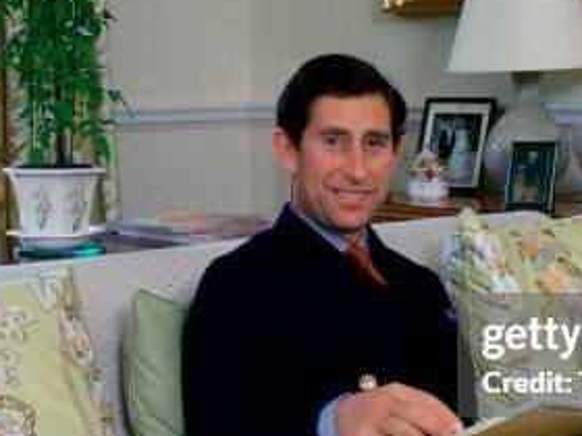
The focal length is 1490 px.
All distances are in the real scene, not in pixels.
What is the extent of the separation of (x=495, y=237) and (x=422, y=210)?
4.40 feet

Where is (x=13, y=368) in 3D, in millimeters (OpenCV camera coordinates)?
(-334, 182, 1808)

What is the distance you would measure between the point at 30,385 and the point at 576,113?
8.46 ft

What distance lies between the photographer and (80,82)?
9.76 ft

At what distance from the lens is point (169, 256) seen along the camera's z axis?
222cm

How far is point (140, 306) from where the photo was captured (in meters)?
2.04

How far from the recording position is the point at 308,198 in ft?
7.22

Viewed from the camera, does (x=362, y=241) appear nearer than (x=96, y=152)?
Yes

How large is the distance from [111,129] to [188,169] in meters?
0.47

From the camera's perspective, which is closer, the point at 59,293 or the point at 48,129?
the point at 59,293

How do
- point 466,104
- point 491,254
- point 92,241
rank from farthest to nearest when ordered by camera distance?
1. point 466,104
2. point 92,241
3. point 491,254

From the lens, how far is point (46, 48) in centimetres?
301

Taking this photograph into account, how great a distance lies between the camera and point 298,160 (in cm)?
224

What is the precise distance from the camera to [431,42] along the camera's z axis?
4492mm

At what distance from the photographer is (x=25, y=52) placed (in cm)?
302

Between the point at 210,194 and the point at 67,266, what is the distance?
9.55 ft

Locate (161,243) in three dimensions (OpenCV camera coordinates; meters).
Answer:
(-0.26, 0.05, 3.00)

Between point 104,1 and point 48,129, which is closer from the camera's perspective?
point 48,129

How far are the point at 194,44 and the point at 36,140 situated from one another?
184cm

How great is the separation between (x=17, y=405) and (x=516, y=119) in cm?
238

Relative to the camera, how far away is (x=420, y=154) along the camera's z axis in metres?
4.07

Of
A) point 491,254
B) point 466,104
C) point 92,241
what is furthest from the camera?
point 466,104

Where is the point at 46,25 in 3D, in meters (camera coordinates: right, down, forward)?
(-0.49, -0.39, 3.02)
